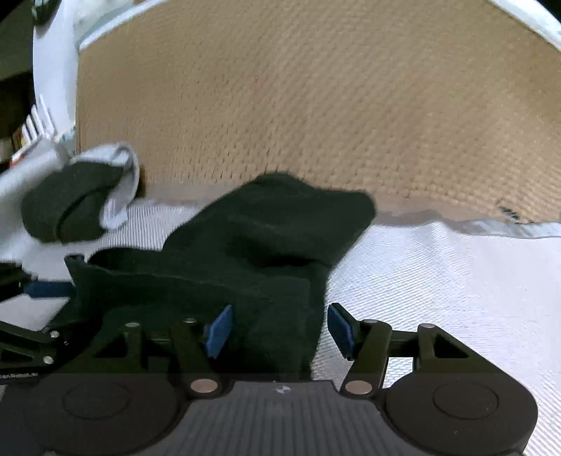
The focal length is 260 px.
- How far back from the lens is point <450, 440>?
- roughly 33mm
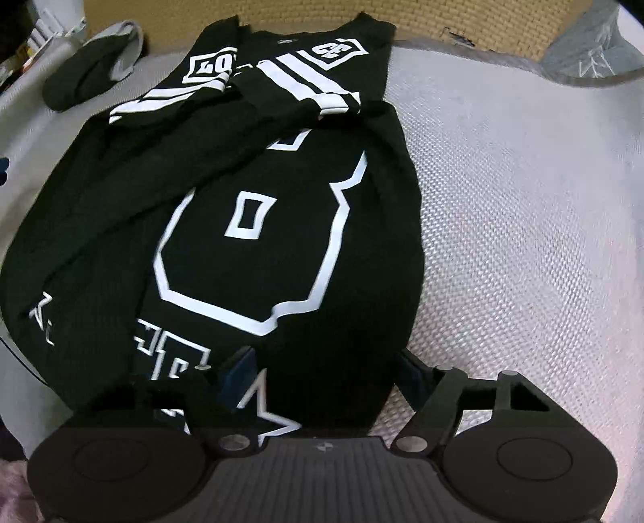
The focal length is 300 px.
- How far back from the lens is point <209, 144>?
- roughly 227mm
